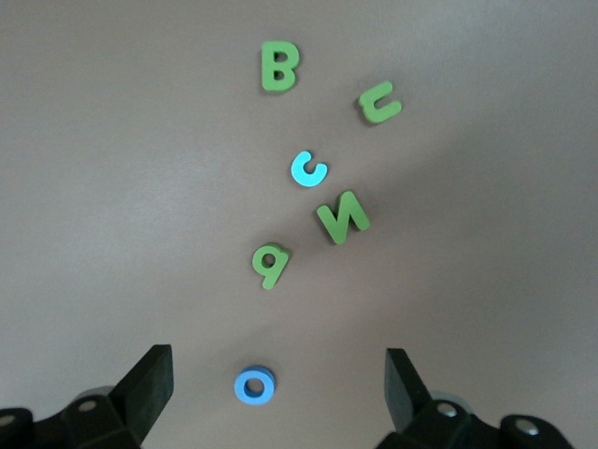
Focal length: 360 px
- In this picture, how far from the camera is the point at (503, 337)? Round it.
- 0.29 m
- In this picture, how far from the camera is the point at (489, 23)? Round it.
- 0.25 m
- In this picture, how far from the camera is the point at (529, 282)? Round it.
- 0.28 m
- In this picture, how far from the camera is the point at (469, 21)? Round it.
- 0.25 m
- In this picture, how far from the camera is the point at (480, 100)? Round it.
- 0.26 m
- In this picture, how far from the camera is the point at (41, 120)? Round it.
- 0.26 m
